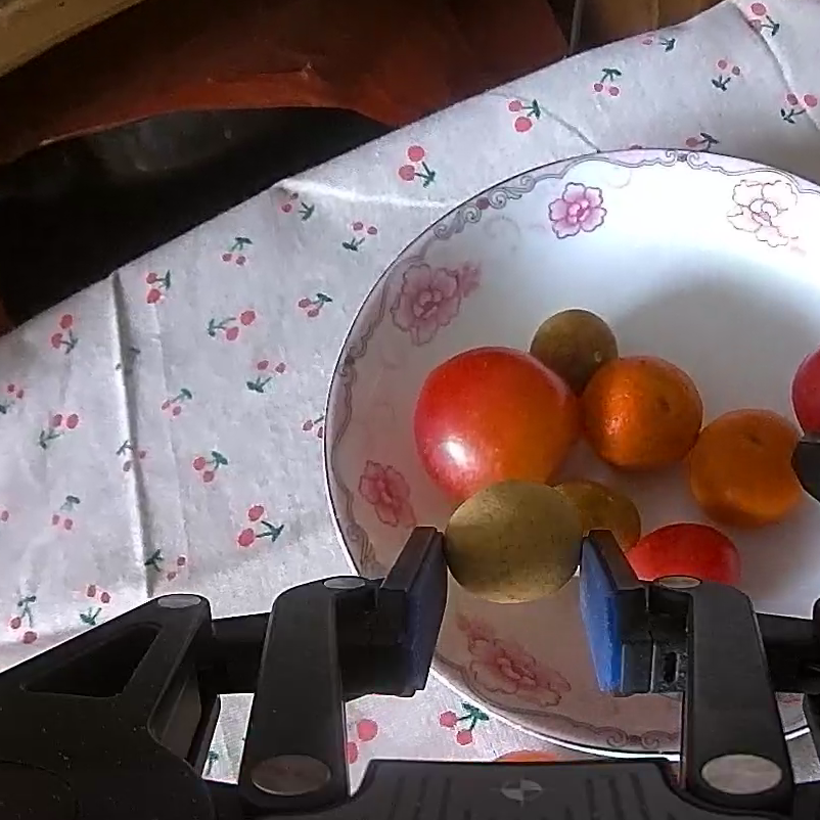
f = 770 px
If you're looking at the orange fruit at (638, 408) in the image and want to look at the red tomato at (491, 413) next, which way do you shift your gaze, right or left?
left
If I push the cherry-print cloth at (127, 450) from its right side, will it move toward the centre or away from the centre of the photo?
away from the centre
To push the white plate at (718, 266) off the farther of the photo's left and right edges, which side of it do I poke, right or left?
right
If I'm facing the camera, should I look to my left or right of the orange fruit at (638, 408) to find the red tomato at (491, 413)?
right
